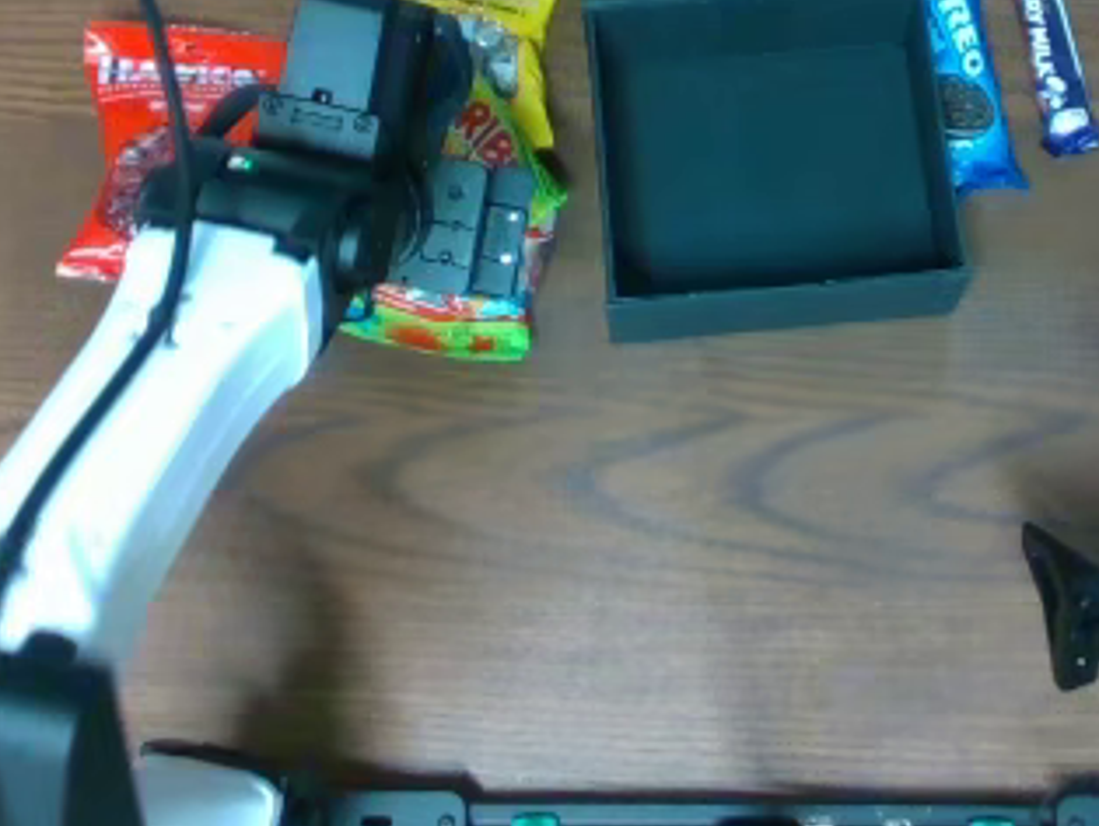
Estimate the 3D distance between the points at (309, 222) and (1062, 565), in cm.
38.3
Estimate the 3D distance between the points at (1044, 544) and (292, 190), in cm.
39.9
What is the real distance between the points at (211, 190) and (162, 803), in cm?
22.2
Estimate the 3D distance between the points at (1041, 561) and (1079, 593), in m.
0.071
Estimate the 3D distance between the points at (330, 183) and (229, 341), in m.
0.083
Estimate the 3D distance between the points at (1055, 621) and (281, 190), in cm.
42.1
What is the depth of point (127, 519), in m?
0.467
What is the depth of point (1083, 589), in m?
0.713
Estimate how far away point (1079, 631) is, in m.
0.720
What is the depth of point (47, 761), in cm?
40.5
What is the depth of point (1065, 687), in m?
0.746
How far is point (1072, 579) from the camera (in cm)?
72.0
